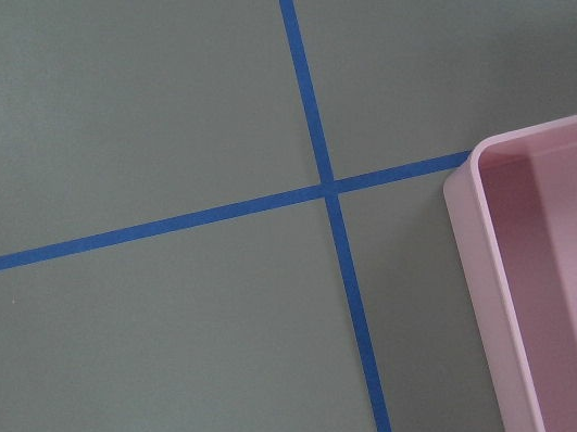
Behind point (467, 210), at a greater camera distance, sits point (172, 186), by 8.1 cm.
The z-distance from the camera to point (405, 264) is 36.7 cm.
The 3D distance between point (286, 302) and point (215, 53) comes to 19.2 cm.
